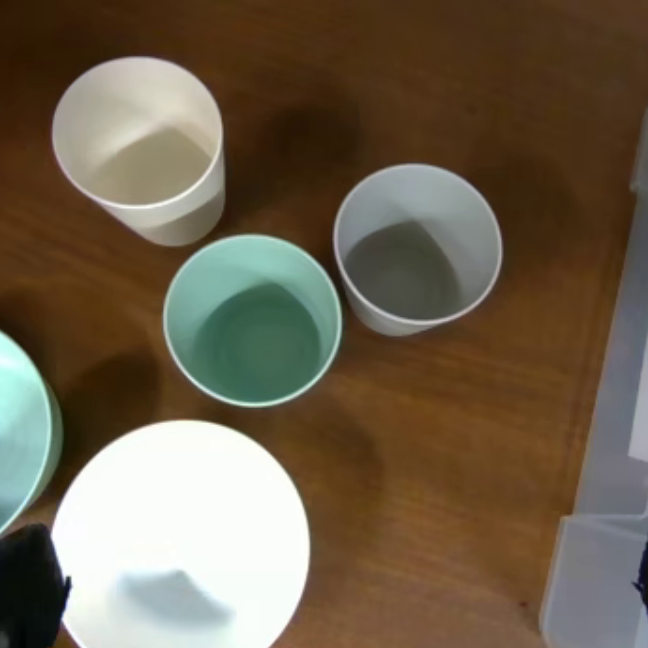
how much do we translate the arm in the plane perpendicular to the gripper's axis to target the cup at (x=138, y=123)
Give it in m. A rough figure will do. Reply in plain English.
Move 0.12 meters to the left and 0.03 meters up.
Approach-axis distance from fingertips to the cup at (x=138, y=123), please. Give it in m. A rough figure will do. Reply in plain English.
0.27 meters forward.
